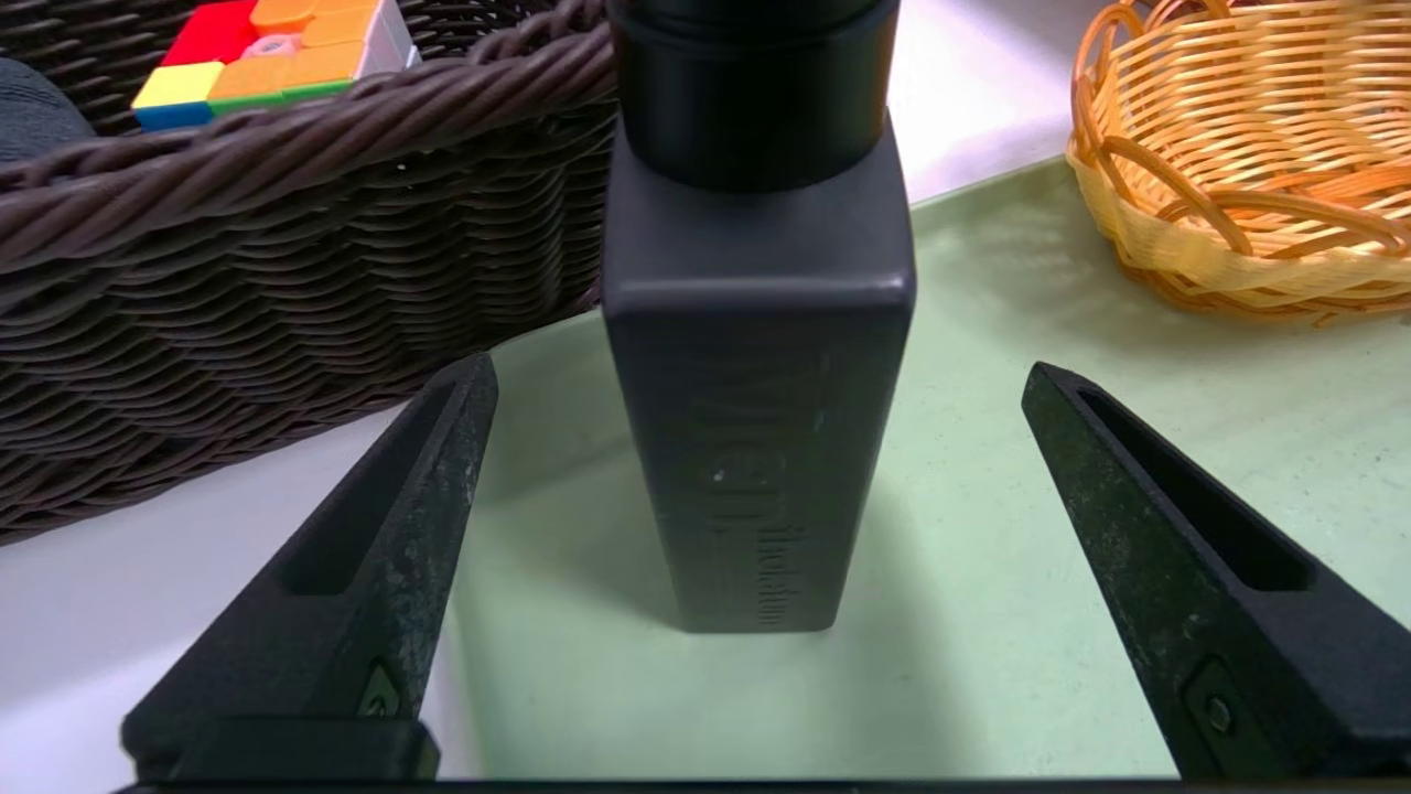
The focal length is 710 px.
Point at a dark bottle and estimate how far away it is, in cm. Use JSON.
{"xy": [760, 418], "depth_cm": 8.5}
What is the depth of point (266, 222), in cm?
11.5
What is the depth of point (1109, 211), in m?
0.18
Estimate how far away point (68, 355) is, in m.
0.13
